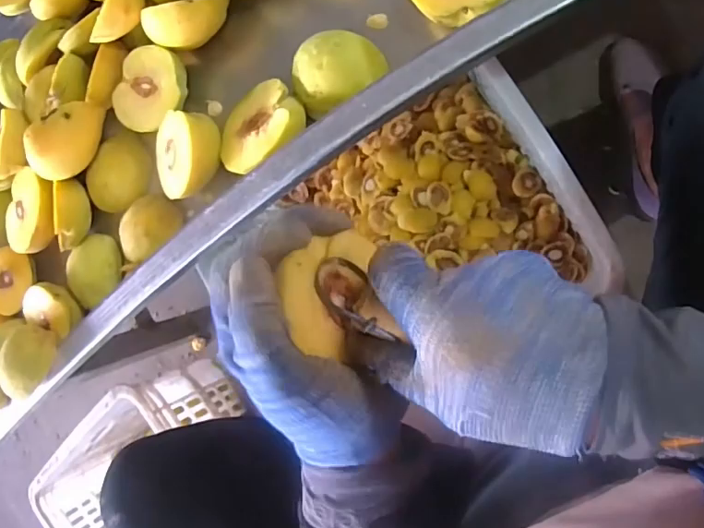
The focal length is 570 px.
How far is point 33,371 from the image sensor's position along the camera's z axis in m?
0.408

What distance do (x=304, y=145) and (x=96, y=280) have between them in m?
0.229

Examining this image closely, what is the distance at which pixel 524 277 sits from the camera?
0.819 feet

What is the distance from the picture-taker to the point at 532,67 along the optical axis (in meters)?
0.703

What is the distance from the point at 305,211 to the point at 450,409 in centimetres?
11.8

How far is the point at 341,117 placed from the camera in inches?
13.19

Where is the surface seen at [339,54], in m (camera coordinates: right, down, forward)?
(-0.011, -0.136, 0.352)

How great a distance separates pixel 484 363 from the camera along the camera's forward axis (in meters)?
0.224

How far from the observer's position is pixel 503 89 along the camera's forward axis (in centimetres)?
46.9

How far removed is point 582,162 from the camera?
2.297ft

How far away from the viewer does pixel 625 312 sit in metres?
0.233

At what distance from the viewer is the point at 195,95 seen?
0.454m

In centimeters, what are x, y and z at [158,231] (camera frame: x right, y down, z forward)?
(-15.0, -2.8, 42.1)

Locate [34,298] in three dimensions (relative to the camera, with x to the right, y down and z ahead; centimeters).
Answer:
(-28.3, 2.1, 44.7)
